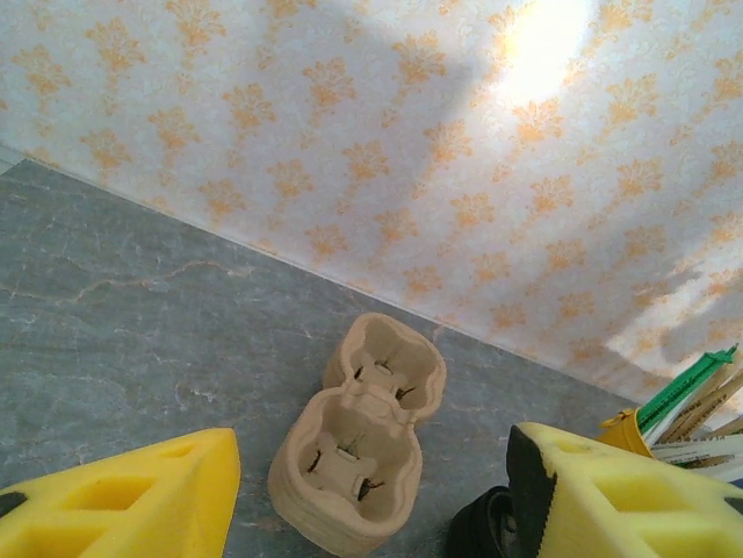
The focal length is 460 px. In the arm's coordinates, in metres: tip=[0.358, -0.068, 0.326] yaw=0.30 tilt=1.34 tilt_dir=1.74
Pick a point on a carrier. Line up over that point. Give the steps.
Carrier: pixel (360, 443)
Where the gripper would land: below the image
Gap right in the image ≈ 0.114 m
Gap up in the image ≈ 0.155 m
Image right, in the arm's axes = (cos(yaw), sin(yaw)) = (cos(0.30), sin(0.30)) = (0.955, 0.296)
Image up, in the arm's axes = (-sin(yaw), cos(yaw)) = (-0.296, 0.955)
Move = gap right × image right + gap up × image up = 0.114 × (0.955, 0.296) + 0.155 × (-0.296, 0.955) = (0.063, 0.182) m
Target = tip + move = (0.358, -0.068) + (0.063, 0.182) = (0.421, 0.114) m
Distance to move = √(0.063² + 0.182²) = 0.193 m
Lined up before the move (within 0.02 m)? 0.193 ≥ 0.02, so no
